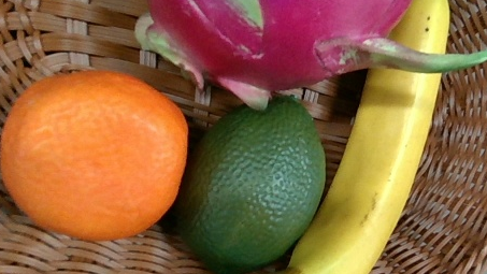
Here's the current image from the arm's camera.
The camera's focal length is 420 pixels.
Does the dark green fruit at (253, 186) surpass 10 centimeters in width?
no

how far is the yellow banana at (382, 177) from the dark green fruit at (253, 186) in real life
roughly 7.2 centimeters

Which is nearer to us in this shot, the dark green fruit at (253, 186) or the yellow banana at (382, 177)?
the dark green fruit

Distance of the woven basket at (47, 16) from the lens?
roughly 19.3 centimeters

